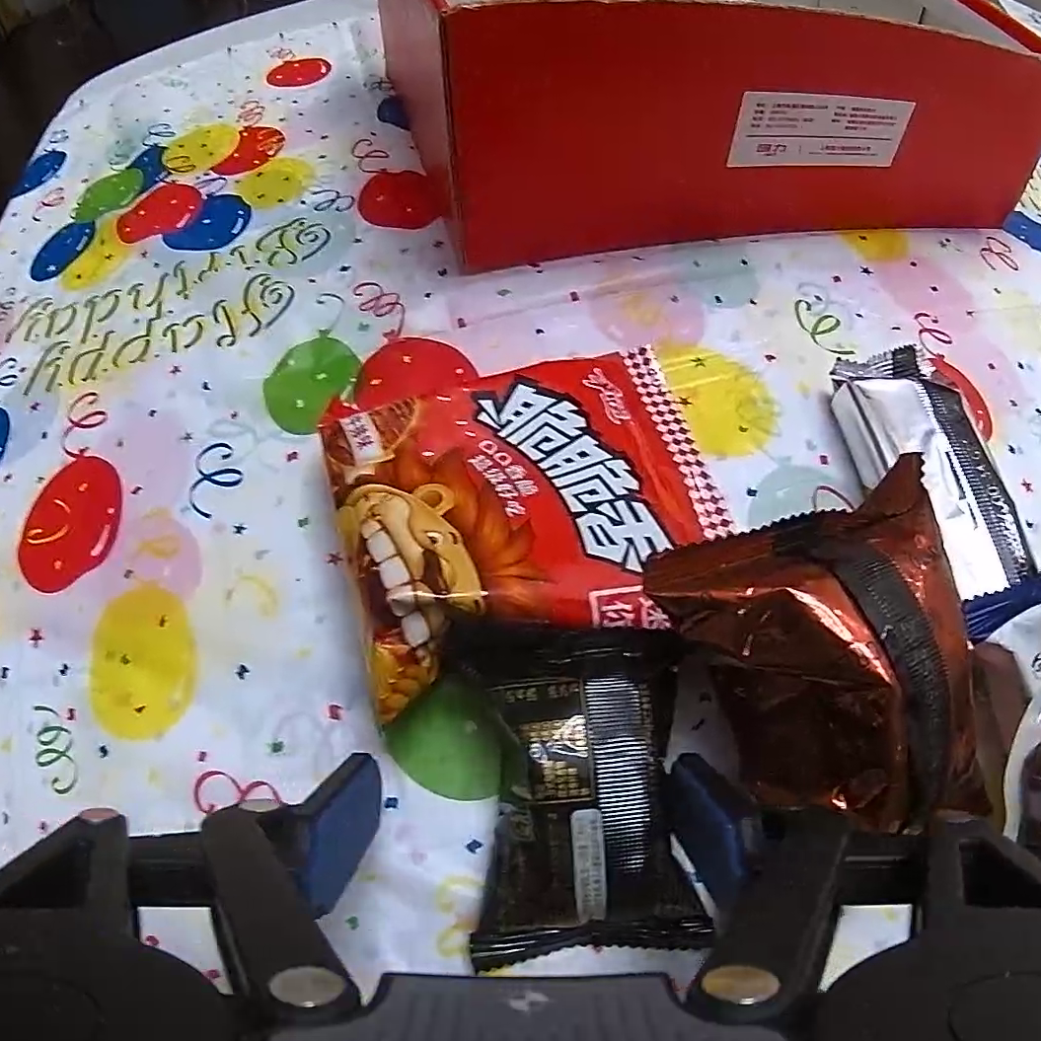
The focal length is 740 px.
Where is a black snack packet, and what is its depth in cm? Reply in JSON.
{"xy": [584, 867], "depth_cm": 15.2}
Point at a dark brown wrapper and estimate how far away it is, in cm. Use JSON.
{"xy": [831, 627], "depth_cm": 13.4}
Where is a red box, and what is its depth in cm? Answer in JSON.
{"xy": [584, 106], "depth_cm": 20.0}
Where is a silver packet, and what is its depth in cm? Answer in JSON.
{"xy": [891, 405], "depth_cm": 20.8}
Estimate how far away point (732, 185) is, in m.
0.243
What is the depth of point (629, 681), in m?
0.165
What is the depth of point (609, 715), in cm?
16.2
